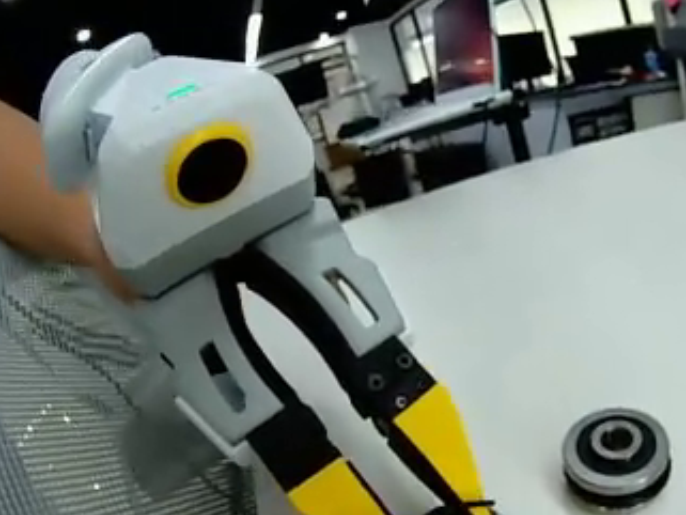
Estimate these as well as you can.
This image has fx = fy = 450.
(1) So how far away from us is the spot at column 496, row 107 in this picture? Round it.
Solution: The z-distance from the camera to the spot at column 496, row 107 is 69 cm.
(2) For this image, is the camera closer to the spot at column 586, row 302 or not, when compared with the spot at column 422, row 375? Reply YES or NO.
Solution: NO
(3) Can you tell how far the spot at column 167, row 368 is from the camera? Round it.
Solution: The camera sees the spot at column 167, row 368 at a depth of 14 cm.
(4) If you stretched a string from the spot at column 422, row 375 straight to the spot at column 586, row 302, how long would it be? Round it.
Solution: distance from the spot at column 422, row 375 to the spot at column 586, row 302 is roughly 17 cm
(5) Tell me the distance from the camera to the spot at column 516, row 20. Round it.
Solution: The depth at the spot at column 516, row 20 is 350 cm.
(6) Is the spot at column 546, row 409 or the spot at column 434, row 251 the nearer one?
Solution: From the camera's viewpoint, the closer of the spot at column 546, row 409 and the spot at column 434, row 251 is the spot at column 546, row 409.
